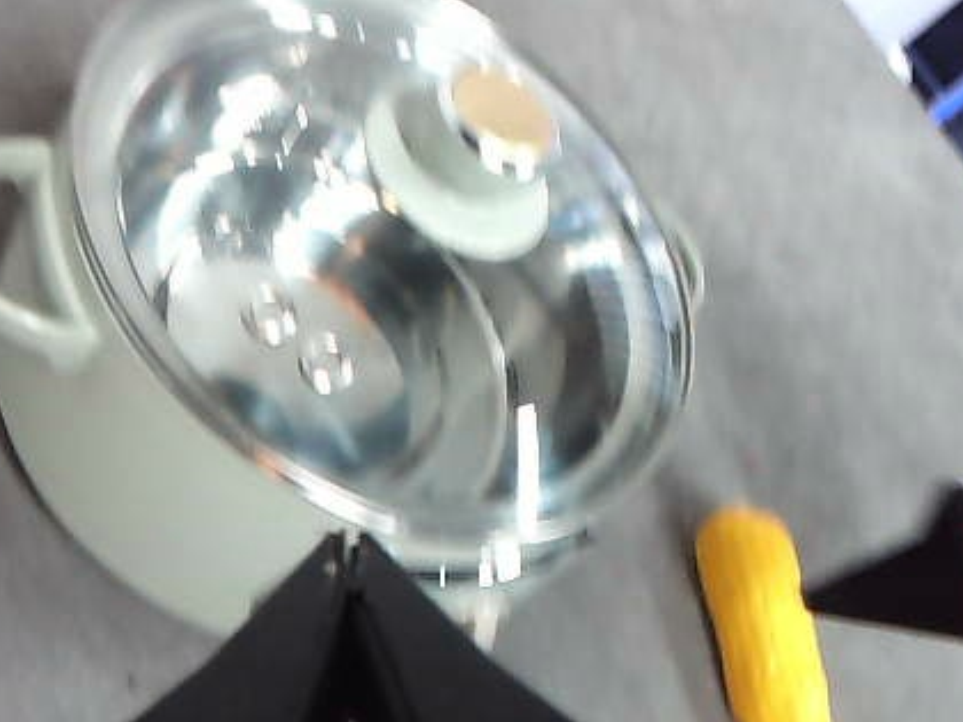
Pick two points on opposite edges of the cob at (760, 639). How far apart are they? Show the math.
True size ≈ 4.7 cm
Edges: (716, 650), (816, 626)
Size in pixels = √((816 - 716)² + (650 - 626)²) = 103 px
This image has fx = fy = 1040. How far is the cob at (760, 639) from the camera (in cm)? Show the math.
Distance = focal length · true size / size in pixels = 1040 · 4.7 / 103 = 47.5 cm
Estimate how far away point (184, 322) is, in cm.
41.1
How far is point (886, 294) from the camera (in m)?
0.73
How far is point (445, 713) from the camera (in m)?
0.09
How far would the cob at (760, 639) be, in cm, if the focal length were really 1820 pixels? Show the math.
Distance = focal length · true size / size in pixels = 1820 · 4.7 / 103 = 83.0 cm
